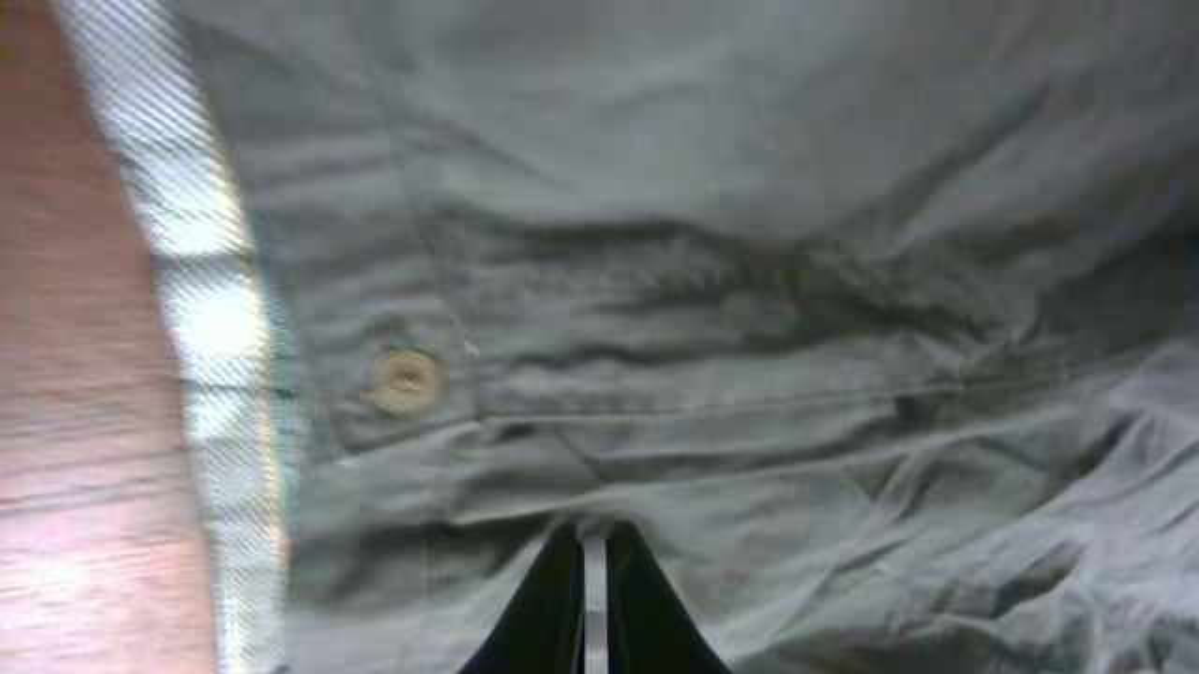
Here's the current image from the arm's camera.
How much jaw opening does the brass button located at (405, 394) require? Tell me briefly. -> The span of the brass button located at (405, 394) from edge to edge is 1.8 cm.
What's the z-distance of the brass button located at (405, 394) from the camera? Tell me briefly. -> In this image, the depth of the brass button located at (405, 394) is roughly 17.1 cm.
